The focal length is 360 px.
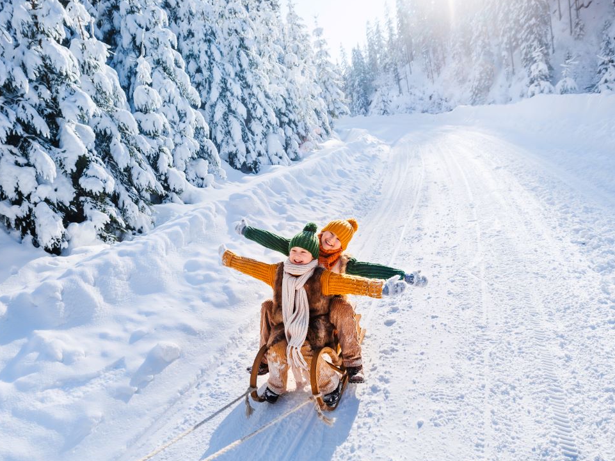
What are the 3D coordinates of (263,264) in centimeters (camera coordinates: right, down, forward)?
(-45, 34, 370)

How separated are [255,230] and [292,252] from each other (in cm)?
84

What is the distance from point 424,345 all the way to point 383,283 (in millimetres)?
1236

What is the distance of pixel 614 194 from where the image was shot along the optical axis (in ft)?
22.9

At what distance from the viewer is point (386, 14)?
7260 centimetres

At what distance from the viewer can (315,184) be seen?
36.8 feet

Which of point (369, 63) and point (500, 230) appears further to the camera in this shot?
point (369, 63)

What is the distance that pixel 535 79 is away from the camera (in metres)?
30.9

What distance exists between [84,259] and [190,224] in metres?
1.90

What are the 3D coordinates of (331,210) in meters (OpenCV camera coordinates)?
(0.60, -0.52, 9.39)

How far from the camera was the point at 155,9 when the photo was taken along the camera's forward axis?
404 inches

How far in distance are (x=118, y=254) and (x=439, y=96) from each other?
55863 mm

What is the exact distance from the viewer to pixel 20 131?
18.6ft

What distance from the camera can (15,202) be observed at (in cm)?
582

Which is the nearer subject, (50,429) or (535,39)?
(50,429)

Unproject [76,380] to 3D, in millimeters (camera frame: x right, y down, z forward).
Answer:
(-2357, 1527, 3645)

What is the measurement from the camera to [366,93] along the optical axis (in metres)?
69.4

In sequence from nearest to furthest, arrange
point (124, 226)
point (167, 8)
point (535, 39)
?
point (124, 226) < point (167, 8) < point (535, 39)

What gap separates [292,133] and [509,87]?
32190mm

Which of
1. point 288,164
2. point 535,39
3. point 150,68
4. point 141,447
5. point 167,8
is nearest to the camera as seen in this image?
point 141,447

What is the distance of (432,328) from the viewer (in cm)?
413

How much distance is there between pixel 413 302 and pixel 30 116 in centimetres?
665

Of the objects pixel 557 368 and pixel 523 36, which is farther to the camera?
pixel 523 36
